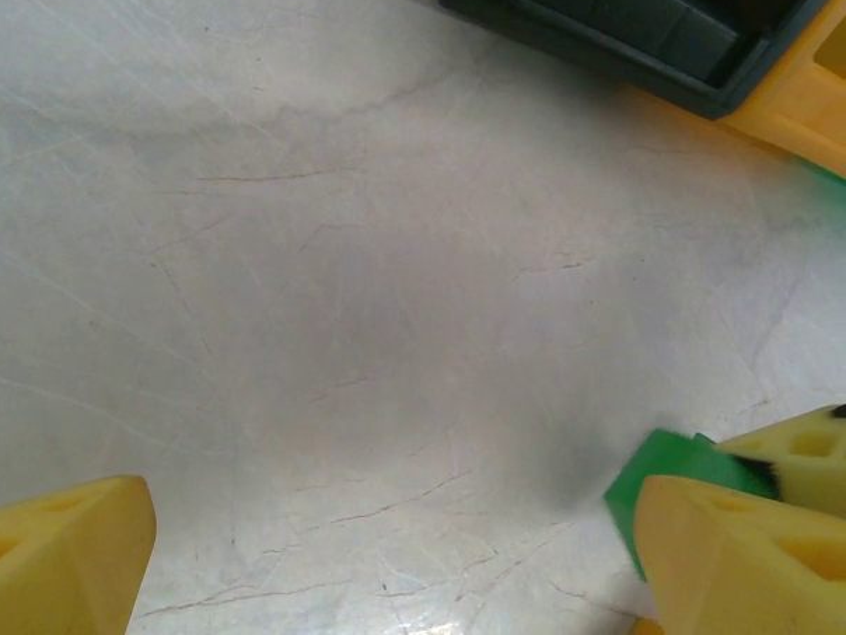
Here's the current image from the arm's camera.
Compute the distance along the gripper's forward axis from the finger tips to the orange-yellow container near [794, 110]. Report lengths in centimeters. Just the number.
14.1
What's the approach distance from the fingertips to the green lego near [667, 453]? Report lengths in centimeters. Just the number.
5.8
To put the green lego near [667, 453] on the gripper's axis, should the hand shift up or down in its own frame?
down
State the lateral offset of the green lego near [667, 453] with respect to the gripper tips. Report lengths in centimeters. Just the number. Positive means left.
-8.2
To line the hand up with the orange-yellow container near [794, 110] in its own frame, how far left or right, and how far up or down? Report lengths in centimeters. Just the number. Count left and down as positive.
(-14.8, -4.8)
